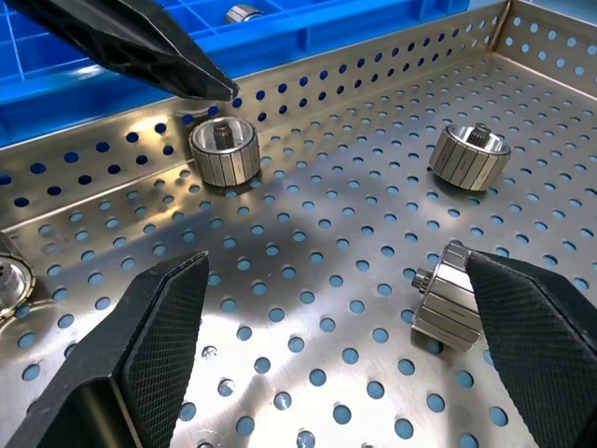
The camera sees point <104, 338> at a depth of 6.3 cm.
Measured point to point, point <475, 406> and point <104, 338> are 12.9 cm apart.
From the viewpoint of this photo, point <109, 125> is 18.8 cm away.
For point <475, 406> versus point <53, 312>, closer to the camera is point <475, 406>.
